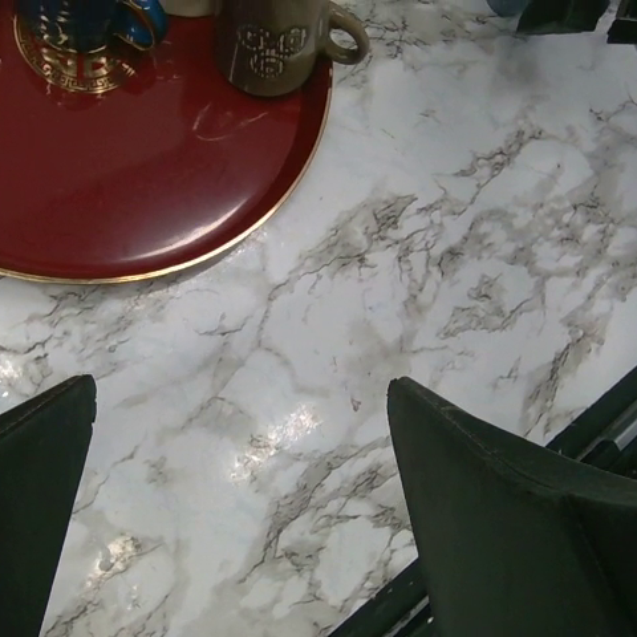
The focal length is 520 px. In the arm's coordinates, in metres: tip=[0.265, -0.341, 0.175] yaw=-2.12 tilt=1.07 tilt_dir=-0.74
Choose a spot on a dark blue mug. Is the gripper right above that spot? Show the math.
Dark blue mug: pixel (70, 25)
Going straight down, the gripper lands at: (161, 400)
Error right in the image ≈ -0.060 m
Error up in the image ≈ 0.197 m
Image right, in the arm's axes = (cos(yaw), sin(yaw)) = (cos(-2.12), sin(-2.12)) = (-0.522, -0.853)
Image up, in the arm's axes = (-sin(yaw), cos(yaw)) = (0.853, -0.522)
Move = error right × image right + error up × image up = -0.060 × (-0.522, -0.853) + 0.197 × (0.853, -0.522) = (0.199, -0.052) m
Goal = tip + move = (0.265, -0.341) + (0.199, -0.052) = (0.464, -0.393) m
Distance to move = √(0.199² + (-0.052)²) = 0.206 m
Lined up (within 0.02 m)? 0.206 ≥ 0.02, so no
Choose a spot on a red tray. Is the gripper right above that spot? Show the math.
Red tray: pixel (21, 175)
Going straight down, the gripper lands at: (161, 400)
Error right in the image ≈ -0.080 m
Error up in the image ≈ 0.120 m
Image right, in the arm's axes = (cos(yaw), sin(yaw)) = (cos(-2.12), sin(-2.12)) = (-0.522, -0.853)
Image up, in the arm's axes = (-sin(yaw), cos(yaw)) = (0.853, -0.522)
Move = error right × image right + error up × image up = -0.080 × (-0.522, -0.853) + 0.120 × (0.853, -0.522) = (0.144, 0.006) m
Goal = tip + move = (0.265, -0.341) + (0.144, 0.006) = (0.409, -0.335) m
Distance to move = √(0.144² + 0.006²) = 0.144 m
Lined up (within 0.02 m)? 0.144 ≥ 0.02, so no
